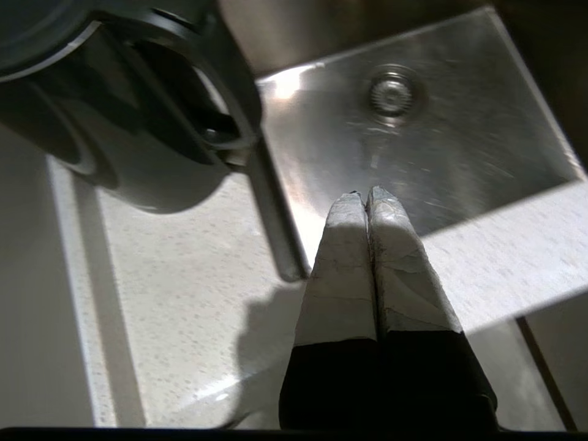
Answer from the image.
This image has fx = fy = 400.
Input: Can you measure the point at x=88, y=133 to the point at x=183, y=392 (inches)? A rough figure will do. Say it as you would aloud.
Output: Ten inches.
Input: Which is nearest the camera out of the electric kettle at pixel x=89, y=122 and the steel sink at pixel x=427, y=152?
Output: The electric kettle.
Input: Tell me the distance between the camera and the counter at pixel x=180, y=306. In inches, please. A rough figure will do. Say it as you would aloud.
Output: Sixteen inches.
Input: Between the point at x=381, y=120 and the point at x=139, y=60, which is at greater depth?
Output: The point at x=381, y=120.
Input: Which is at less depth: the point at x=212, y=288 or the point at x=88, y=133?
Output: The point at x=88, y=133.
